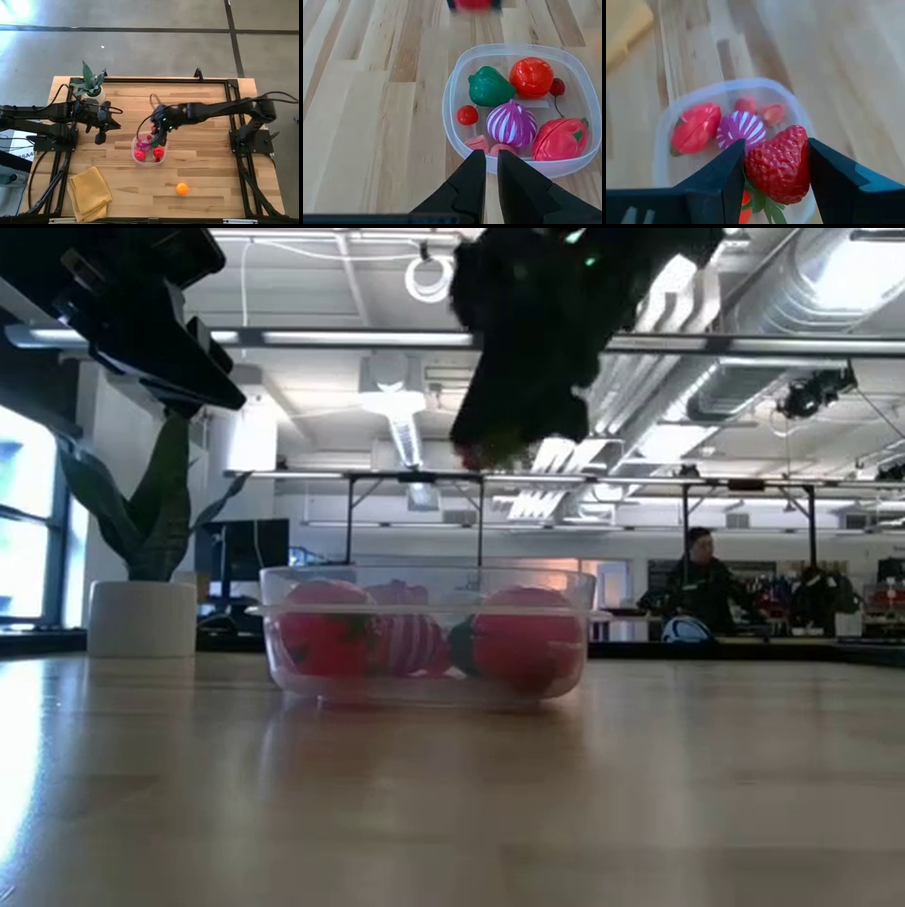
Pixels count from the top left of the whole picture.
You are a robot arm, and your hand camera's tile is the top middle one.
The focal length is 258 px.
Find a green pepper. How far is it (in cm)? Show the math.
Pixel: (489, 86)
Endpoints: (471, 99), (504, 78)
Span in pixels = sqrt((504 - 471)**2 + (99 - 78)**2) = 39 px
Real span ~ 4.8 cm
Depth = focal length * real span / span in pixels = 258 * 4.8 / 39 = 31.8 cm
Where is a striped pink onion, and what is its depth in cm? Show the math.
Pixel: (511, 124)
Endpoints: (492, 111), (533, 139)
Span in pixels = sqrt((533 - 492)**2 + (139 - 111)**2) = 50 px
Real span ~ 5.6 cm
Depth = focal length * real span / span in pixels = 258 * 5.6 / 50 = 28.9 cm
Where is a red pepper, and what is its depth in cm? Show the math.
Pixel: (558, 138)
Endpoints: (535, 139), (587, 139)
Span in pixels = 587 - 535 = 52 px
Real span ~ 5.4 cm
Depth = focal length * real span / span in pixels = 258 * 5.4 / 52 = 26.8 cm
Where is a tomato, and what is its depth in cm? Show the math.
Pixel: (531, 76)
Endpoints: (509, 78), (554, 78)
Span in pixels = 554 - 509 = 45 px
Real span ~ 5.5 cm
Depth = focal length * real span / span in pixels = 258 * 5.5 / 45 = 31.5 cm
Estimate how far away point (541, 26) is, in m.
0.442
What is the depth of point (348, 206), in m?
0.271
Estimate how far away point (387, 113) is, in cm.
33.5
